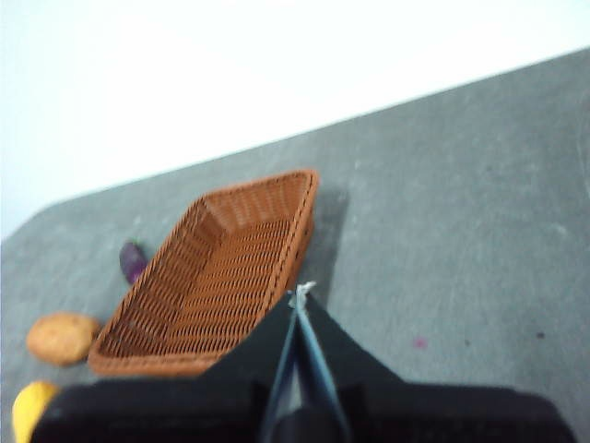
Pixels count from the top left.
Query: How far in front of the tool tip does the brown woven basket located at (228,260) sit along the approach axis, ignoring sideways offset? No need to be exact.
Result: 36 cm
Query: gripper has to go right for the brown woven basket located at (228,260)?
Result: no
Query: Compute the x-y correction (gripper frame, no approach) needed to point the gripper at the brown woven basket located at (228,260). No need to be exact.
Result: left: 9 cm and down: 17 cm
